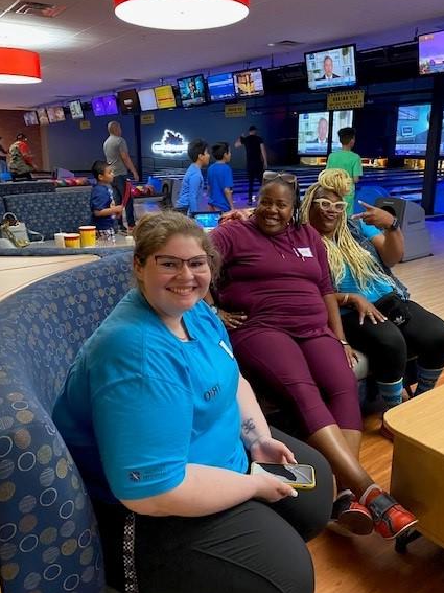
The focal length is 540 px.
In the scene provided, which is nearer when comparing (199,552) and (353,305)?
(199,552)

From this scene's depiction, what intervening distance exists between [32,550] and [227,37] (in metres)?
6.77

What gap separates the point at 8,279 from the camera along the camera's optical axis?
1798mm

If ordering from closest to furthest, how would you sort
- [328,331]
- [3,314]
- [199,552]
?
[199,552] → [3,314] → [328,331]

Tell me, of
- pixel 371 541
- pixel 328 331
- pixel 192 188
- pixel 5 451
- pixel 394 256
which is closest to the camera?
pixel 5 451

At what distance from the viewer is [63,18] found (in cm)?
547

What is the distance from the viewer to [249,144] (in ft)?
34.8

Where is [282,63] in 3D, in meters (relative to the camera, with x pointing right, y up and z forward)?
(0.98, 3.77, 8.74)

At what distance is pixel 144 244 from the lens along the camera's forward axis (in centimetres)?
115

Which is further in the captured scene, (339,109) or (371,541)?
(339,109)

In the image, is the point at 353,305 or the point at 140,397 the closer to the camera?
the point at 140,397

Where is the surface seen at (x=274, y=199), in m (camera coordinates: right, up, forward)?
(0.20, 0.37, 2.05)

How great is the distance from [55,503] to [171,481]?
0.65ft

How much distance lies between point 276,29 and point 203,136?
821 cm

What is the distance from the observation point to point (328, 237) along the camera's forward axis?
7.83 ft

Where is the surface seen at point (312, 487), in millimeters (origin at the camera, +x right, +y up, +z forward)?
(213, -449, 1286)

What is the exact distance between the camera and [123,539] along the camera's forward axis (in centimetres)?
102

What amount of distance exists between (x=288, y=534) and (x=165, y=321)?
0.50 meters

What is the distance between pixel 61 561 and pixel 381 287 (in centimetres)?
191

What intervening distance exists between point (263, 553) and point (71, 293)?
3.02 feet

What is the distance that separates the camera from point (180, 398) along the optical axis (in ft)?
3.24

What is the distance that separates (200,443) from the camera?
1.10 m

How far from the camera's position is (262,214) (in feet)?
6.89
